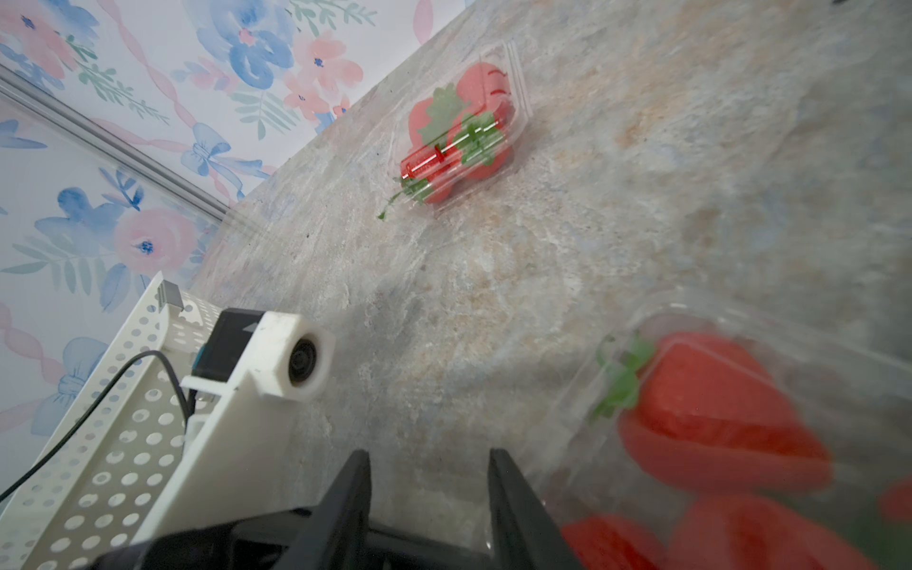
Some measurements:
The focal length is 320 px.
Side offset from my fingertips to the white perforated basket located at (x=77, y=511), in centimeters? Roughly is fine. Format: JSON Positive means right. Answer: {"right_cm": -23}
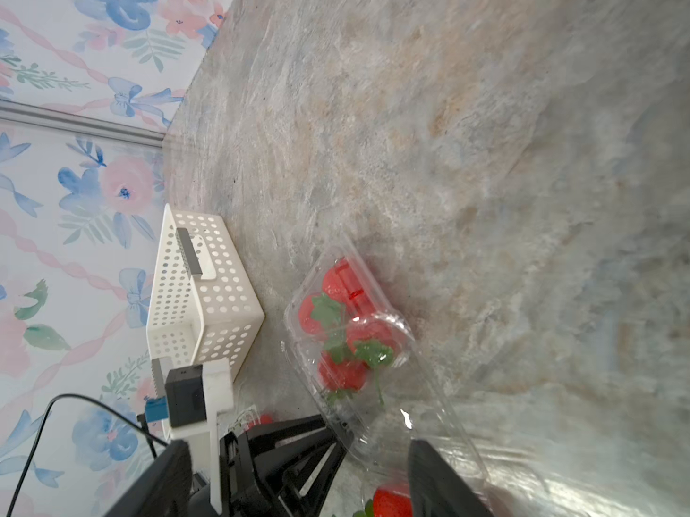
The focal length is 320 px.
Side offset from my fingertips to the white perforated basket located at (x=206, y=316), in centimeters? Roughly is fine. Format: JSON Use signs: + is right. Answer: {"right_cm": -11}
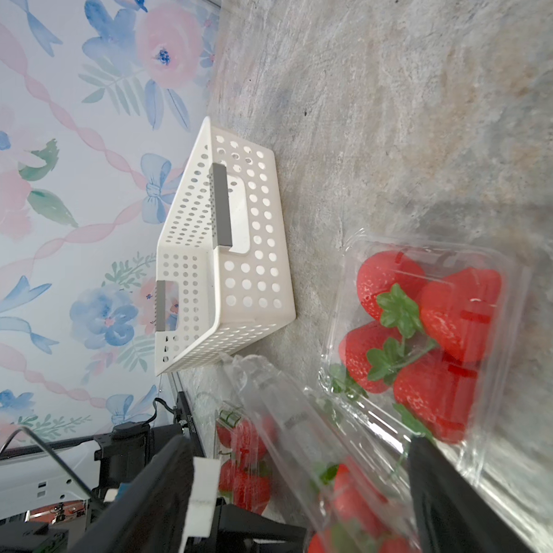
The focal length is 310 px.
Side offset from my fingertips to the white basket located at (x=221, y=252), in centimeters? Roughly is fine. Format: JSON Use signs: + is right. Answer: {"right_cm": -7}
